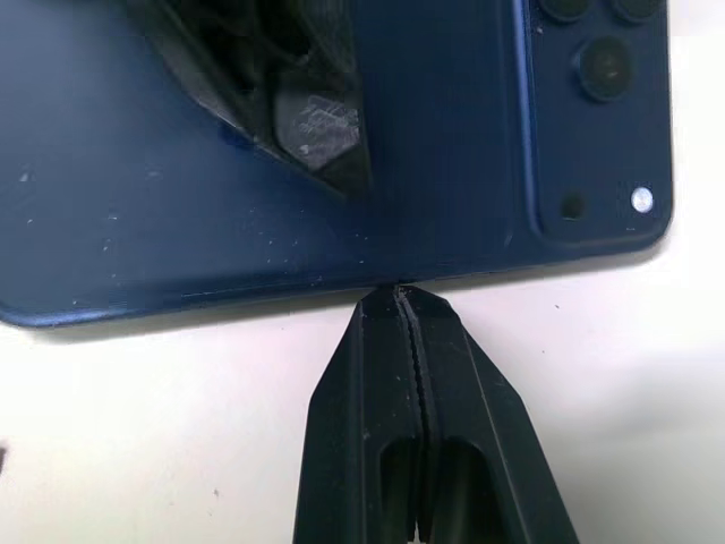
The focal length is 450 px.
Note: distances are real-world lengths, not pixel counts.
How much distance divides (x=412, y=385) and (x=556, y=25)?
0.095m

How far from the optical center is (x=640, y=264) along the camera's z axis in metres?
0.126

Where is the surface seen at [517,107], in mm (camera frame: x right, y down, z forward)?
(38, -39, 105)

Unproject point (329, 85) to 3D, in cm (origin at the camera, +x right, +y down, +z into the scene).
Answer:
(-0.4, -2.9, 6.9)

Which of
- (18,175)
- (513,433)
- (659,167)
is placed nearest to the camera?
(513,433)

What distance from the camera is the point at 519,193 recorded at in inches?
4.19

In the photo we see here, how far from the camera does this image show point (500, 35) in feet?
0.340

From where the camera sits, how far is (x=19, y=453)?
0.090m

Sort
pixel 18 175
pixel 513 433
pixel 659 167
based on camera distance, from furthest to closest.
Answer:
pixel 659 167
pixel 18 175
pixel 513 433

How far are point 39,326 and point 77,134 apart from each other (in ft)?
0.128

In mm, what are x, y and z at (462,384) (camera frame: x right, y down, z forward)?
(15, 16, 65)

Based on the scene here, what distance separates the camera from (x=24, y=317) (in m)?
0.087

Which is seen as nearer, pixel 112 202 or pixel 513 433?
pixel 513 433

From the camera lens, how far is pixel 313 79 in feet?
0.225

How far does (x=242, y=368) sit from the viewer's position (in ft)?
0.324

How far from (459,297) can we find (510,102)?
0.048 m

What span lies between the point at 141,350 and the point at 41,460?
2.9 cm

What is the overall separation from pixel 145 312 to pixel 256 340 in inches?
0.93

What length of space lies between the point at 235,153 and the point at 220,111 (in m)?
0.021

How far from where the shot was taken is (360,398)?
6.1cm

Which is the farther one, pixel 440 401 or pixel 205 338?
pixel 205 338

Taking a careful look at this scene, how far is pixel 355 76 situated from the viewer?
69 mm

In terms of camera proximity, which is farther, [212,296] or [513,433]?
[212,296]
